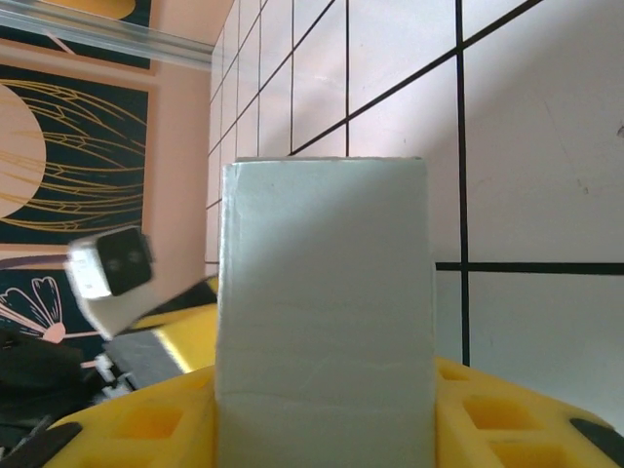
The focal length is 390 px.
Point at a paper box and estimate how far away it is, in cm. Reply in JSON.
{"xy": [324, 384], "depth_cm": 6.6}
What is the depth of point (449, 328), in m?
0.175
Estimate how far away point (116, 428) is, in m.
0.062
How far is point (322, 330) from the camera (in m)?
0.067
